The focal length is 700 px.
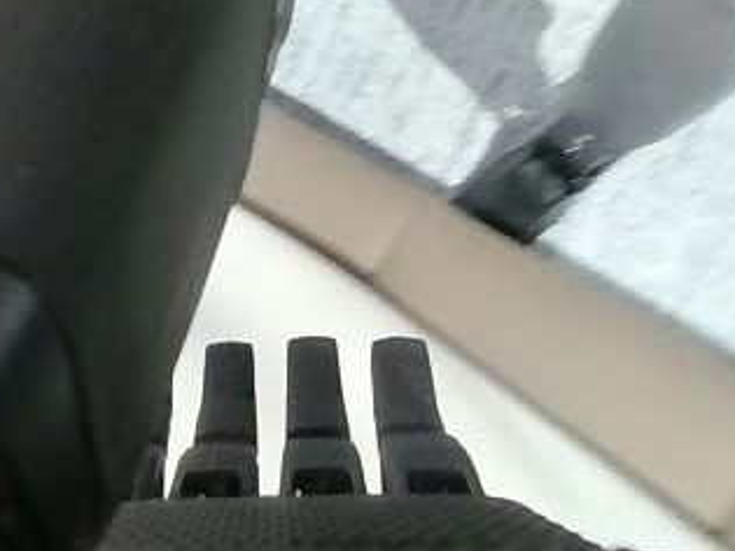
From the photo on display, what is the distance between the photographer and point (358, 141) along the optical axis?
2.145 ft

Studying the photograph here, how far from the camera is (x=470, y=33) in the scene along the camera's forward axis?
645 millimetres

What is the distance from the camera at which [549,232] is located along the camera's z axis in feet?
2.118

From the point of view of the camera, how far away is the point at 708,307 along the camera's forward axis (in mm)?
638

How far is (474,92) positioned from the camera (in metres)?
0.645

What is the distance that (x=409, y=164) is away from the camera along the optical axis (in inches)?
25.62

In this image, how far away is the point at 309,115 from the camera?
0.657 meters

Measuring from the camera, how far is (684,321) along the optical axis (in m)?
0.640
